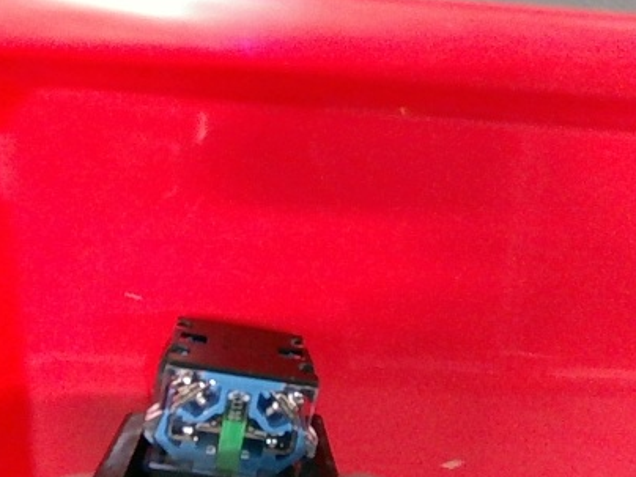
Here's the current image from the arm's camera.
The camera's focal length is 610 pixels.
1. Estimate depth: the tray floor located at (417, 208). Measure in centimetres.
The tray floor located at (417, 208) is at a depth of 15.1 cm.
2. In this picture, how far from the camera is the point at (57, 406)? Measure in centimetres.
Measured from the camera, the point at (57, 406) is 16.3 cm away.
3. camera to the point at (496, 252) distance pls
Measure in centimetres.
The point at (496, 252) sits 15.7 cm from the camera.
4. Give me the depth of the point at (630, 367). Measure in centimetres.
Looking through the camera, the point at (630, 367) is about 17.1 cm away.
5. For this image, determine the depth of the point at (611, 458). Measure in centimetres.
The point at (611, 458) lies at roughly 18.2 cm from the camera.
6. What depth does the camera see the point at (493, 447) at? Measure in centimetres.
The z-distance from the camera to the point at (493, 447) is 17.7 cm.
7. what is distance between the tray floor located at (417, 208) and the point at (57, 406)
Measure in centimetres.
The actual distance between the tray floor located at (417, 208) and the point at (57, 406) is close to 11.1 cm.
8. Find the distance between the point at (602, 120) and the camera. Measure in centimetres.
Along the camera's viewing axis, the point at (602, 120) is 14.4 cm out.
